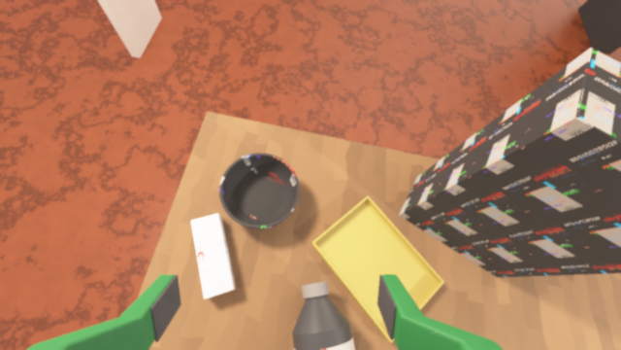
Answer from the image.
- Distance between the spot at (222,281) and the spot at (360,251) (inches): 7.0
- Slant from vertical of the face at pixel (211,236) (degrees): 90
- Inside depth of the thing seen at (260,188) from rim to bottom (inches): 1.4
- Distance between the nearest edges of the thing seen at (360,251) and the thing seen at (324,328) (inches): 0.9
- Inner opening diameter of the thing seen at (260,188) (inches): 3.7
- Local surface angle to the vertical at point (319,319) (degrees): 56
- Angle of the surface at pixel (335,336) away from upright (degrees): 74
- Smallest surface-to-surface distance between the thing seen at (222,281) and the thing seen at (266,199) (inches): 0.4
